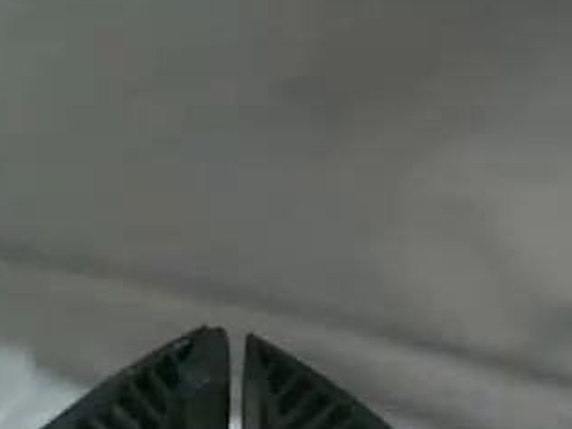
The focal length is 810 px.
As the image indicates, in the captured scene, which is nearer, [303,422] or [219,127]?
[303,422]

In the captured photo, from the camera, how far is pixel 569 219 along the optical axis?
0.172 meters

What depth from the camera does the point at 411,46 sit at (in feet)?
0.500

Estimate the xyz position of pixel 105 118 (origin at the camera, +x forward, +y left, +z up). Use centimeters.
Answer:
(15.8, 3.5, 1.9)

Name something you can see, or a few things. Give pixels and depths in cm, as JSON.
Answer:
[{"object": "dark olive shirt", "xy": [323, 76], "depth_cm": 15.3}]

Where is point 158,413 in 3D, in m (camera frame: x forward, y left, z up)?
(0.113, 0.018, -0.028)

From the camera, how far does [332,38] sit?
151 millimetres

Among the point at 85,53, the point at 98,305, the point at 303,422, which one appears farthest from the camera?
the point at 98,305

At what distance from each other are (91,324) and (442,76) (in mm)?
91

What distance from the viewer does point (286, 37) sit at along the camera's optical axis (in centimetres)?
15.0

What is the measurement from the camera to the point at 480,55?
0.155 meters

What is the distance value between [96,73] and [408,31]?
2.33 inches

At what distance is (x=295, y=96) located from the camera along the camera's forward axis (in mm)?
154

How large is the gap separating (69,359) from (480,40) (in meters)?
0.111

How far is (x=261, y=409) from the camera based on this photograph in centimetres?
11.9

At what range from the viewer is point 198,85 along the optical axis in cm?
15.4

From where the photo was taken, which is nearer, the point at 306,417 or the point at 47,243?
the point at 306,417
